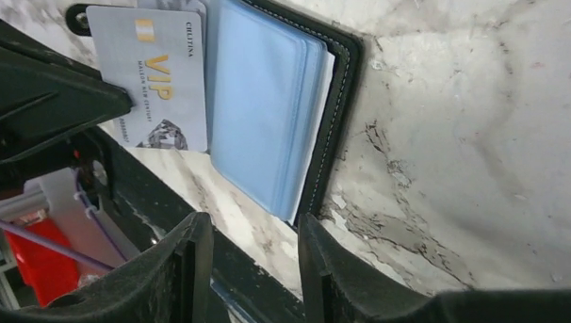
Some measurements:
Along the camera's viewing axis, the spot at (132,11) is nineteen centimetres out.
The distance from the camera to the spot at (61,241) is seventy-four centimetres.
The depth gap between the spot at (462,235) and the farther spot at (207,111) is seven centimetres.
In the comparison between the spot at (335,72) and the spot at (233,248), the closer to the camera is the spot at (335,72).
